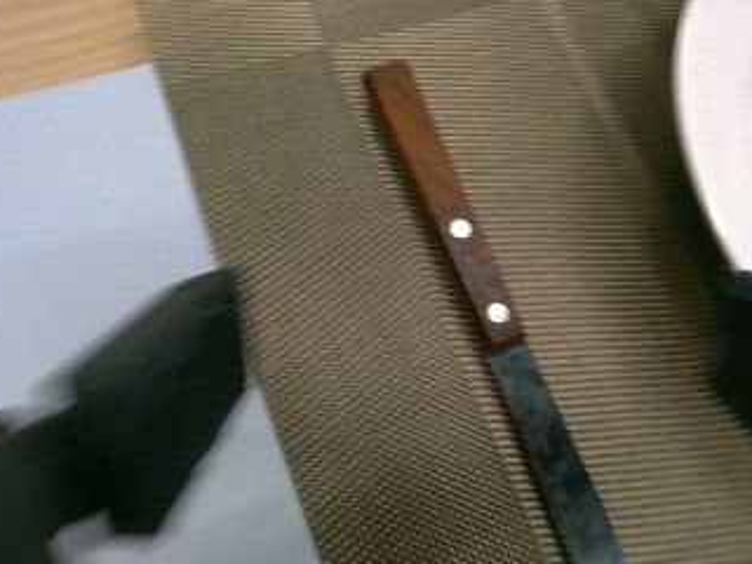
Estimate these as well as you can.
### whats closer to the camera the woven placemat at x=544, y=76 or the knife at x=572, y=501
The knife

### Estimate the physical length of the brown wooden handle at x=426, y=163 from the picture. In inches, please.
3.9in

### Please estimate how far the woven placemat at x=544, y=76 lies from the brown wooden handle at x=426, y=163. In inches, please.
2.5in

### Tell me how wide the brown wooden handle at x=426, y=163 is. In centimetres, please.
1.2cm

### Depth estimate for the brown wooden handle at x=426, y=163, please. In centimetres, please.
16.0cm

